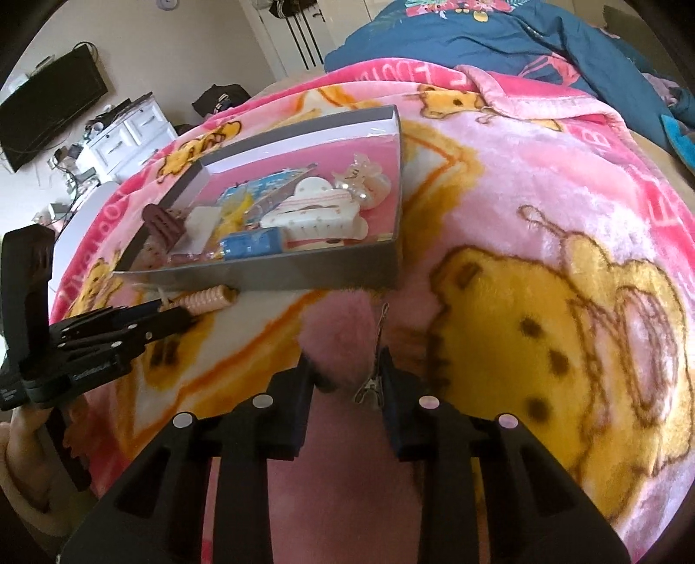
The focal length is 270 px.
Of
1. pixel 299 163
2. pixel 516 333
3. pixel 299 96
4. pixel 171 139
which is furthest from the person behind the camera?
pixel 171 139

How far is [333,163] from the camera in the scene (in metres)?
0.264

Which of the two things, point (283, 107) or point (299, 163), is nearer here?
point (299, 163)

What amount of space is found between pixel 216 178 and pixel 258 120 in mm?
235

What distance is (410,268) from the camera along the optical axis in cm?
16.5

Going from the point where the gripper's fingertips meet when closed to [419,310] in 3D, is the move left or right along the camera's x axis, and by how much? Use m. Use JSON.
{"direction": "right", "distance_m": 0.040}

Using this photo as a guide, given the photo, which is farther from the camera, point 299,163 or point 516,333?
point 299,163

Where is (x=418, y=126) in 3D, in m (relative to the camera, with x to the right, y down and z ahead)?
(0.087, -0.192, 0.271)

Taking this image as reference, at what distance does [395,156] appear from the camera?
0.798 feet

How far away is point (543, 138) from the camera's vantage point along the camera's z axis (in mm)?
186

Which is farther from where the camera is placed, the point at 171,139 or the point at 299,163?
the point at 171,139

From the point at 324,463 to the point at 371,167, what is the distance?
19.5 cm

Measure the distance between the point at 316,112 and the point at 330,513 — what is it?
1.735ft

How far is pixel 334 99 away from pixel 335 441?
19.78 inches

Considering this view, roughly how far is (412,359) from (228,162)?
37.0 centimetres

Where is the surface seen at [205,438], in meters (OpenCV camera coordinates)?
(-0.041, 0.045, 0.061)

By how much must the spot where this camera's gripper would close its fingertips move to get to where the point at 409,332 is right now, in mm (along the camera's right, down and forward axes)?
(33, -12, 10)

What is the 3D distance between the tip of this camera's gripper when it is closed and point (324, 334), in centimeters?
2.8

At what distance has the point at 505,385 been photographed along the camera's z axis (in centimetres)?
10.2

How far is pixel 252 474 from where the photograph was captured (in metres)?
0.046

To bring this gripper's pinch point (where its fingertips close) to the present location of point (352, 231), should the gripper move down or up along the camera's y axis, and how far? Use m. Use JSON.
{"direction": "up", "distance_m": 0.073}

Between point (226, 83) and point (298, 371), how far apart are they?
9.383ft

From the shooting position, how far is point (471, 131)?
234mm

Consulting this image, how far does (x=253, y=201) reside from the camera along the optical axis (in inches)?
9.20

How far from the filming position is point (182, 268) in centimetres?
17.0

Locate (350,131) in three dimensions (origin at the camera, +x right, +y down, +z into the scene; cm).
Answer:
(0.6, -18.7, 28.5)

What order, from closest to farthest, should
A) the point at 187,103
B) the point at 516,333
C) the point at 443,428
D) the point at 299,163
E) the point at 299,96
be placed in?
the point at 443,428, the point at 516,333, the point at 299,163, the point at 299,96, the point at 187,103
